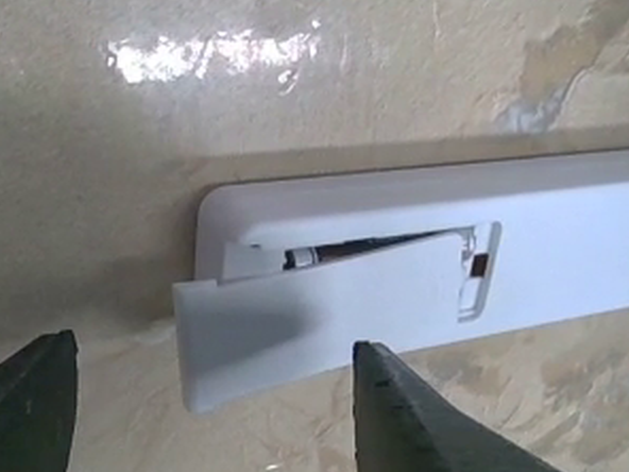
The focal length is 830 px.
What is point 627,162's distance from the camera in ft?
0.663

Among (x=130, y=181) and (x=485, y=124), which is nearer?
(x=130, y=181)

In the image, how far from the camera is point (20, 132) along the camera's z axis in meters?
0.141

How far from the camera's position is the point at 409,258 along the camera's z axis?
16.8cm

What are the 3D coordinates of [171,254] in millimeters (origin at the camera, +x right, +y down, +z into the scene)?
(-29, 4, 166)

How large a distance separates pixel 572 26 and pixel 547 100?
0.018 metres

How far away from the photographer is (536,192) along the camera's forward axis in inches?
7.01

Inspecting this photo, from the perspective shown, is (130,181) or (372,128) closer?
(130,181)

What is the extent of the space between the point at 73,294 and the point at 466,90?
0.310ft

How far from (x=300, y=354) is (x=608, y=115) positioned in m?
0.102

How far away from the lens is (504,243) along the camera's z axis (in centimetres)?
17.9

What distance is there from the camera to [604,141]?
0.693ft

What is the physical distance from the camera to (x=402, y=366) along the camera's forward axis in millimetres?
129

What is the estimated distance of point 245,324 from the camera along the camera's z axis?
0.155m

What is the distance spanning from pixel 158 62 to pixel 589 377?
16.9 cm

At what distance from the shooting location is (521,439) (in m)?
0.251

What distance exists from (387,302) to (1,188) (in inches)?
3.07

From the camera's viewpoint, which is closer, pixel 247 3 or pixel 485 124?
pixel 247 3

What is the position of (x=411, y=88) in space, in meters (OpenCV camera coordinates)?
(0.020, -0.031, 0.176)

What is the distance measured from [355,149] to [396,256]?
0.026 meters

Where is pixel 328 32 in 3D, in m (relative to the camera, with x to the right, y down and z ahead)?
(0.002, -0.040, 0.161)
